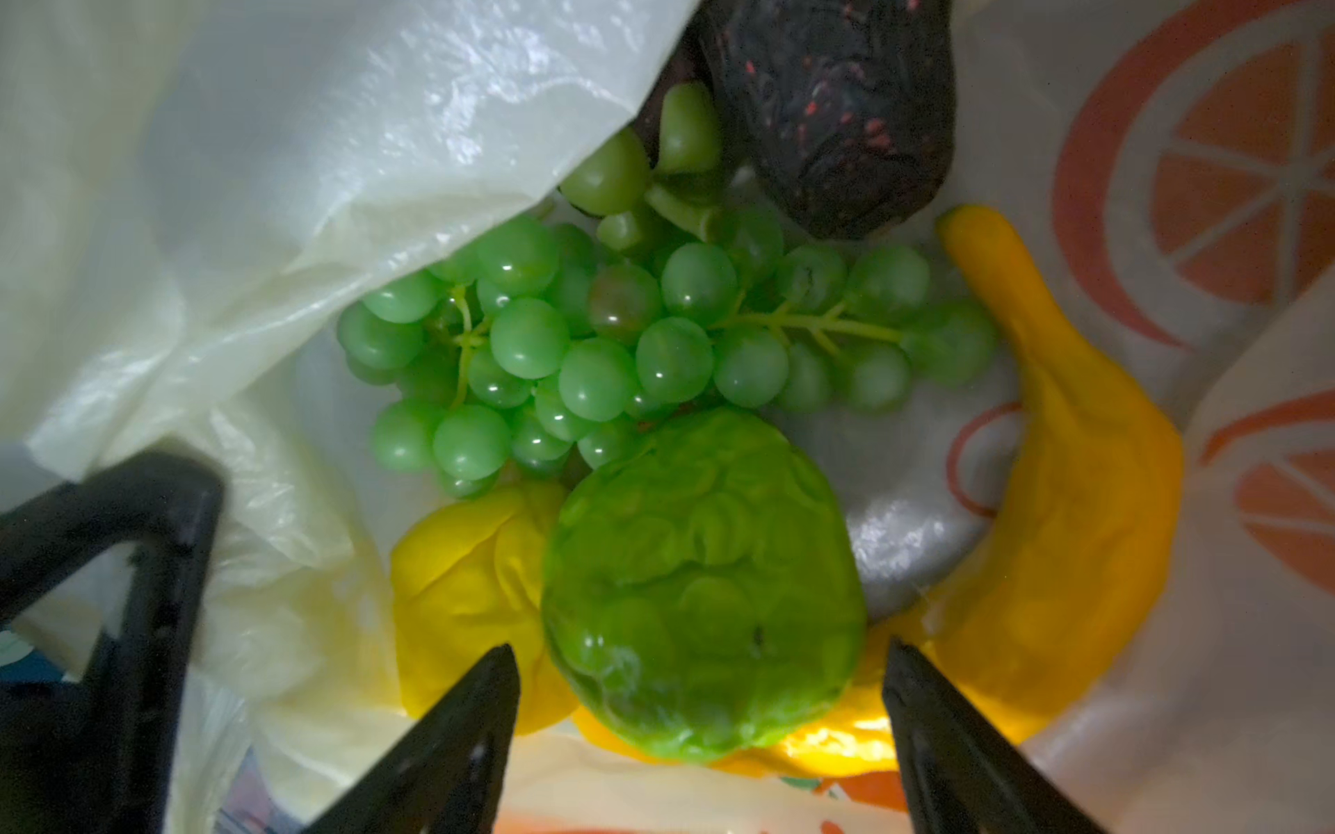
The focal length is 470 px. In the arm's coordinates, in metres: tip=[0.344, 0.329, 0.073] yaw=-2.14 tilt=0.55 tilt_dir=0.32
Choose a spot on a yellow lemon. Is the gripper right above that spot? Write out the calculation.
Yellow lemon: at (470, 577)
Where the gripper would land: (690, 669)
Gap right in the image ≈ -0.065 m
Gap up in the image ≈ 0.003 m
Image right, in the arm's axes = (cos(yaw), sin(yaw)) = (cos(-2.14), sin(-2.14)) = (-0.539, -0.842)
Image up, in the arm's axes = (-sin(yaw), cos(yaw)) = (0.842, -0.539)
Move = gap right * image right + gap up * image up = -0.065 * (-0.539, -0.842) + 0.003 * (0.842, -0.539) = (0.038, 0.053) m
Goal = tip + move = (0.344, 0.329) + (0.038, 0.053) = (0.382, 0.382) m
Length of the move = sqrt(0.038^2 + 0.053^2) = 0.065 m
Lined up (within 0.02 m)? 0.065 >= 0.02, so no
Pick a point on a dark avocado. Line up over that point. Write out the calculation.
Dark avocado: at (831, 108)
Where the gripper would land: (690, 669)
Gap right in the image ≈ 0.022 m
Gap up in the image ≈ 0.099 m
Image right, in the arm's axes = (cos(yaw), sin(yaw)) = (cos(-2.14), sin(-2.14)) = (-0.539, -0.842)
Image up, in the arm's axes = (-sin(yaw), cos(yaw)) = (0.842, -0.539)
Move = gap right * image right + gap up * image up = 0.022 * (-0.539, -0.842) + 0.099 * (0.842, -0.539) = (0.072, -0.072) m
Goal = tip + move = (0.344, 0.329) + (0.072, -0.072) = (0.416, 0.257) m
Length of the move = sqrt(0.072^2 + (-0.072)^2) = 0.102 m
Lined up before the move (within 0.02 m)? 0.102 >= 0.02, so no
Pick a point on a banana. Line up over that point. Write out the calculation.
Banana: at (1069, 506)
Where the gripper would land: (690, 669)
Gap right in the image ≈ 0.067 m
Gap up in the image ≈ 0.031 m
Image right, in the arm's axes = (cos(yaw), sin(yaw)) = (cos(-2.14), sin(-2.14)) = (-0.539, -0.842)
Image up, in the arm's axes = (-sin(yaw), cos(yaw)) = (0.842, -0.539)
Move = gap right * image right + gap up * image up = 0.067 * (-0.539, -0.842) + 0.031 * (0.842, -0.539) = (-0.010, -0.073) m
Goal = tip + move = (0.344, 0.329) + (-0.010, -0.073) = (0.334, 0.256) m
Length of the move = sqrt((-0.010)^2 + (-0.073)^2) = 0.074 m
Lined up before the move (within 0.02 m)? 0.074 >= 0.02, so no
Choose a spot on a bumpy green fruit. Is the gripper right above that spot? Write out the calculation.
Bumpy green fruit: at (704, 584)
Where the gripper would land: (690, 669)
Gap right in the image ≈ 0.005 m
Gap up in the image ≈ 0.020 m
Image right, in the arm's axes = (cos(yaw), sin(yaw)) = (cos(-2.14), sin(-2.14)) = (-0.539, -0.842)
Image up, in the arm's axes = (-sin(yaw), cos(yaw)) = (0.842, -0.539)
Move = gap right * image right + gap up * image up = 0.005 * (-0.539, -0.842) + 0.020 * (0.842, -0.539) = (0.014, -0.015) m
Goal = tip + move = (0.344, 0.329) + (0.014, -0.015) = (0.358, 0.314) m
Length of the move = sqrt(0.014^2 + (-0.015)^2) = 0.021 m
Lined up (within 0.02 m)? 0.021 >= 0.02, so no
